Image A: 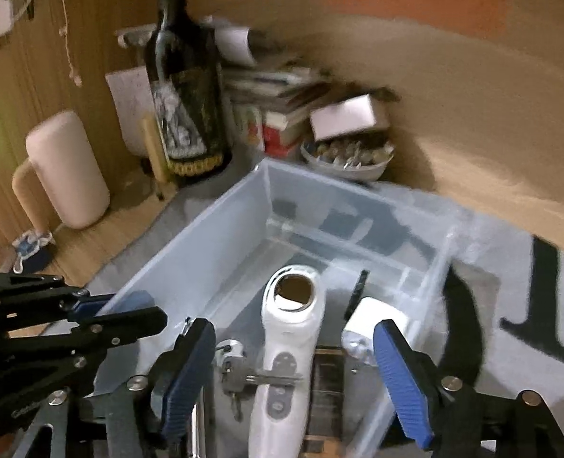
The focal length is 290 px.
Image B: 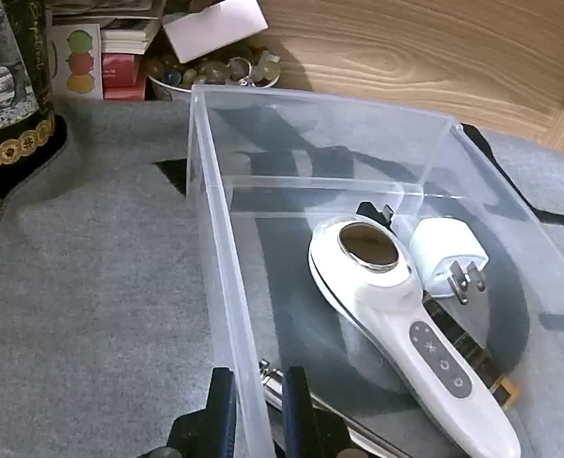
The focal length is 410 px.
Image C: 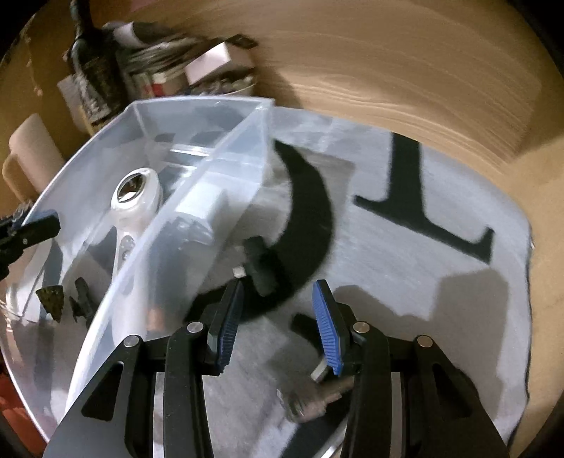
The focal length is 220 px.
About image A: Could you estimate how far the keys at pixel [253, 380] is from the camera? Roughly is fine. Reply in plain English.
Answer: Seen from the camera, the keys at pixel [253, 380] lies at a depth of 17 cm.
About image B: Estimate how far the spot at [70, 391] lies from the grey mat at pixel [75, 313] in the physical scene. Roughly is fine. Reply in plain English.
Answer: The actual distance between the grey mat at pixel [75, 313] and the spot at [70, 391] is close to 4 cm.
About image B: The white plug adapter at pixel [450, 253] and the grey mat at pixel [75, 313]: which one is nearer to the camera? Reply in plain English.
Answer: For the white plug adapter at pixel [450, 253] versus the grey mat at pixel [75, 313], closer to the camera is the grey mat.
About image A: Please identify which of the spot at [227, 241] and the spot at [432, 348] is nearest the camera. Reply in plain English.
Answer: Depth-wise, of the spot at [227, 241] and the spot at [432, 348], the nearer is the spot at [432, 348].
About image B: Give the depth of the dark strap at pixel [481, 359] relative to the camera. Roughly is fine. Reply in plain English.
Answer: The range from the camera to the dark strap at pixel [481, 359] is 18 cm.
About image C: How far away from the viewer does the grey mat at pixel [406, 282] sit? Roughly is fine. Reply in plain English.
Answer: The distance between the lens and the grey mat at pixel [406, 282] is 14 cm.
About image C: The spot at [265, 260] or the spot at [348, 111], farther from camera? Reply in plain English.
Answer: Comparing how far the spot at [265, 260] and the spot at [348, 111] are from the camera, the farther is the spot at [348, 111].
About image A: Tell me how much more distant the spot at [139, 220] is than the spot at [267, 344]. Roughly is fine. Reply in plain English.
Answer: The extra depth of the spot at [139, 220] over the spot at [267, 344] is 16 cm.
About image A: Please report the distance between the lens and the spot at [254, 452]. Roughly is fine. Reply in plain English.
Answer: The depth of the spot at [254, 452] is 13 cm.
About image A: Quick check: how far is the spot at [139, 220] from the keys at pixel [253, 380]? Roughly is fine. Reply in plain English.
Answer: The distance from the spot at [139, 220] to the keys at pixel [253, 380] is 26 cm.
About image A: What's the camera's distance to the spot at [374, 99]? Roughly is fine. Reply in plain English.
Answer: The spot at [374, 99] is at a depth of 29 cm.
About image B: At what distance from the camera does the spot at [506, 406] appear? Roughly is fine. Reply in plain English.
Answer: The camera sees the spot at [506, 406] at a depth of 17 cm.
